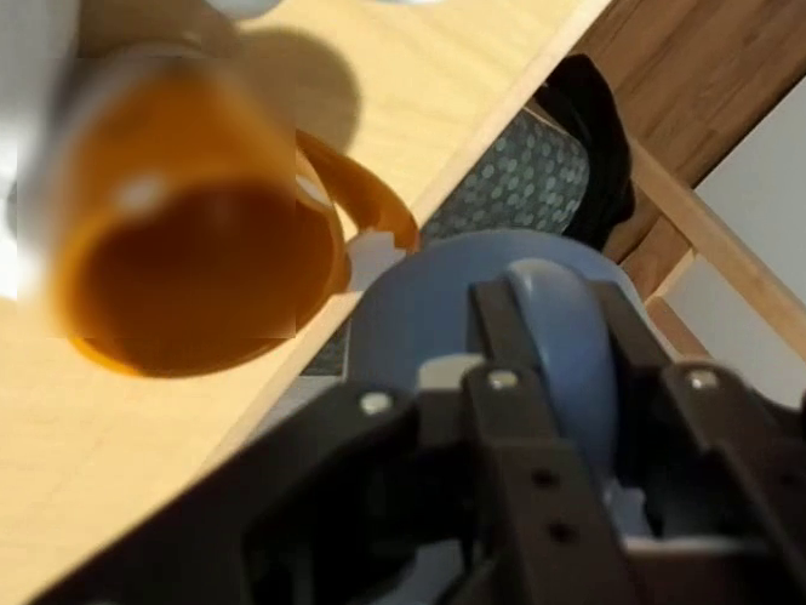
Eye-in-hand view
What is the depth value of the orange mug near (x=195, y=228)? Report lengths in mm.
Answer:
~315 millimetres
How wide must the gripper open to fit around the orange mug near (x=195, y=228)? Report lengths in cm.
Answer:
~9.4 centimetres
